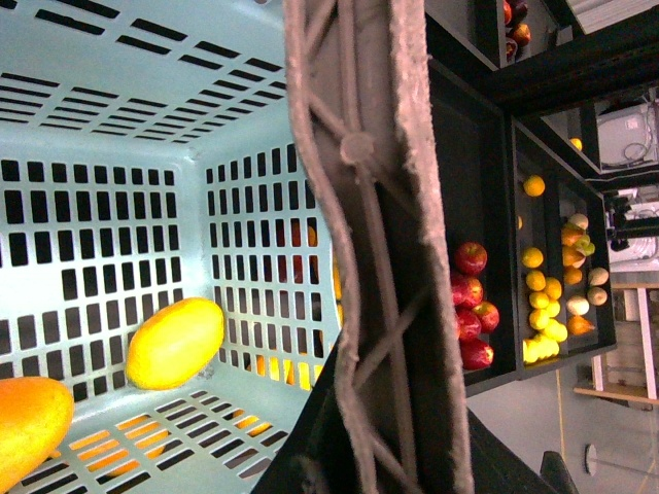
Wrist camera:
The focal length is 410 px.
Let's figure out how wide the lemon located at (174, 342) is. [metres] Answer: Just about 0.057 m.
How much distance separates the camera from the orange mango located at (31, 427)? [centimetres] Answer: Looks like 22.9 cm.
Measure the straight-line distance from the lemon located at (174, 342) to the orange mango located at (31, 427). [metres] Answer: It comes to 0.098 m.
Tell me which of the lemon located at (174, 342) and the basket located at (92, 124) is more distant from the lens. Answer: The lemon, it's more distant.
